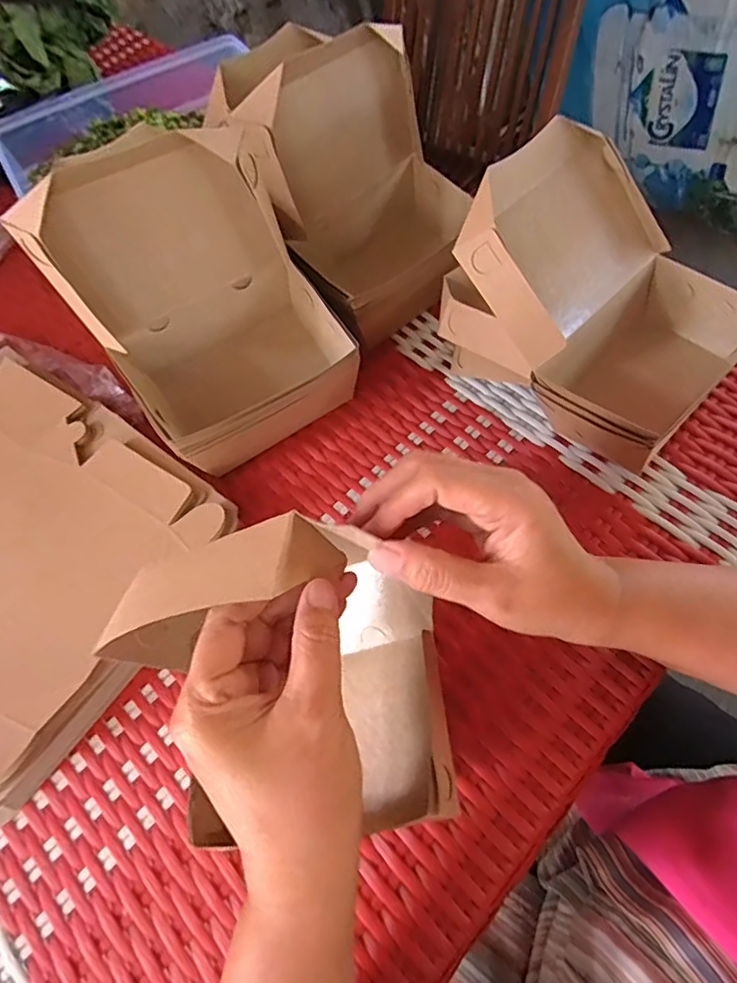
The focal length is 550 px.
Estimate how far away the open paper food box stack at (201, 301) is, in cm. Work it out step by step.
Edges: (103, 148), (279, 442)
Physical span ≈ 21.9 cm
Apparent span = √((279 − 103)² + (442 − 148)²) = 343 px
Distance = focal length × physical span ÷ apparent span = 550 × 21.9 ÷ 343 = 35.1 cm
